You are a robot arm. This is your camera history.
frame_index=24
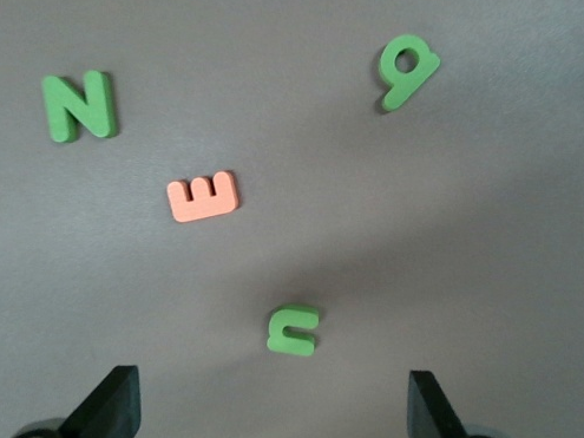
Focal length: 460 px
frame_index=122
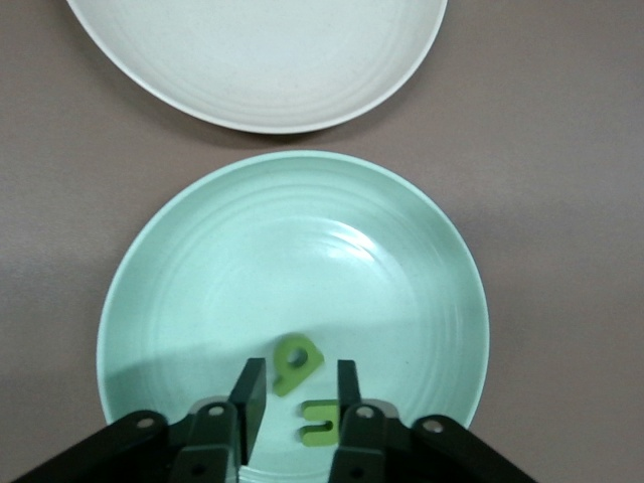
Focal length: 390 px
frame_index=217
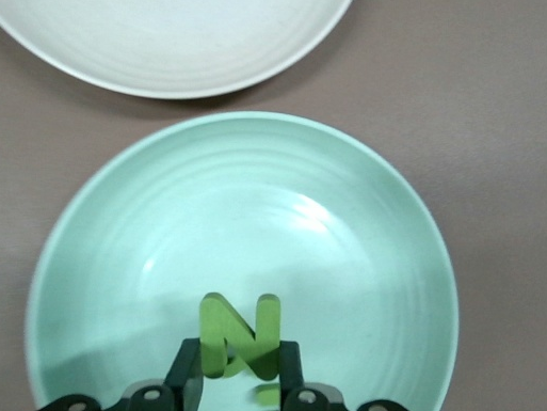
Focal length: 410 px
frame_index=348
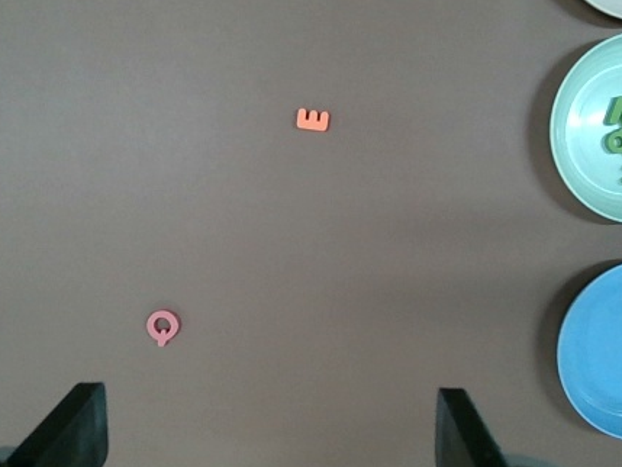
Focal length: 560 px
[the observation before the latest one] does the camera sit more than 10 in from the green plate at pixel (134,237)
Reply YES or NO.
NO
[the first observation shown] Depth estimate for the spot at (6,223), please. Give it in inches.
9.3 in
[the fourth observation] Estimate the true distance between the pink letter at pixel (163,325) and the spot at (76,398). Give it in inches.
18.8 in
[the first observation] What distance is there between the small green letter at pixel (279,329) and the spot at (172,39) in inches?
6.0 in
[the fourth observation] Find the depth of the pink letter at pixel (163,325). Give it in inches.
23.8 in
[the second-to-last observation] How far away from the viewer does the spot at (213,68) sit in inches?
8.1 in
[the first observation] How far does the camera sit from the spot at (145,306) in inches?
9.4 in
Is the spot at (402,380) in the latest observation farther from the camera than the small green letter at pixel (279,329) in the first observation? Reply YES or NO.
YES
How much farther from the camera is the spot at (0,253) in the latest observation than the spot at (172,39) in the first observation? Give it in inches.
14.6 in
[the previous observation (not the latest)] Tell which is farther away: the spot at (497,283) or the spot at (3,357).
the spot at (497,283)
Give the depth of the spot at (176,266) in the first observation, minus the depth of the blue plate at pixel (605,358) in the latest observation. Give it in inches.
-15.0 in
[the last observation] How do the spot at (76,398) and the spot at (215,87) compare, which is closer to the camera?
the spot at (76,398)
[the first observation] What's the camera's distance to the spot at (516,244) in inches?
9.0 in
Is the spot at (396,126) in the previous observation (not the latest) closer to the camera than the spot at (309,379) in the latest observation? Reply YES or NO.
YES
